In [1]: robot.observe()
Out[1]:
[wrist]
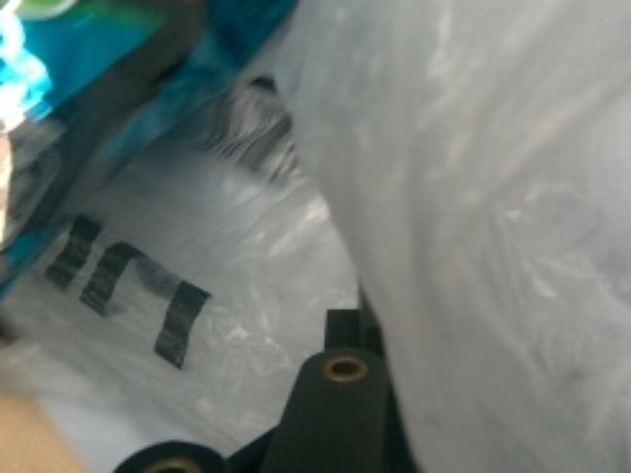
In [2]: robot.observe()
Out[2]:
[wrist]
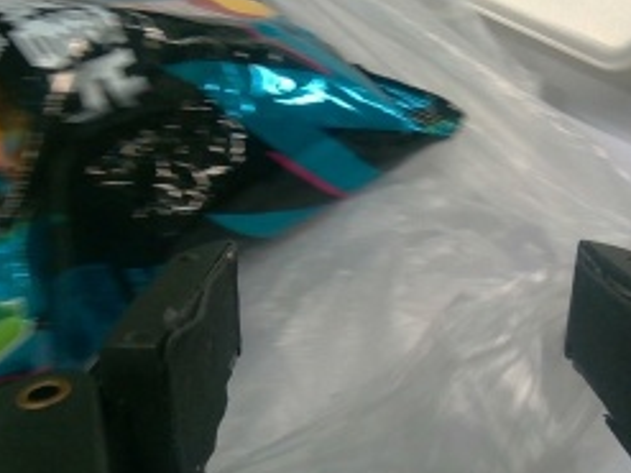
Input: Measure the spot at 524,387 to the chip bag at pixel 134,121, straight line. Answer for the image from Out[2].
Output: roughly 13.2 cm
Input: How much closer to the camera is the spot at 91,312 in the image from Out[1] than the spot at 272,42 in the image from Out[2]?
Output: 2.2 cm
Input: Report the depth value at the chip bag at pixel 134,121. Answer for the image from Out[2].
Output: roughly 15.1 cm
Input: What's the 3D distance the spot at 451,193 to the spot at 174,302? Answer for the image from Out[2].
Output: roughly 13.2 cm
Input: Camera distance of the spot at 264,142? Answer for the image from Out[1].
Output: roughly 15.5 cm
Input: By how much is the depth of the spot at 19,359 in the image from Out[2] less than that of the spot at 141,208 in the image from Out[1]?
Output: 2.5 cm
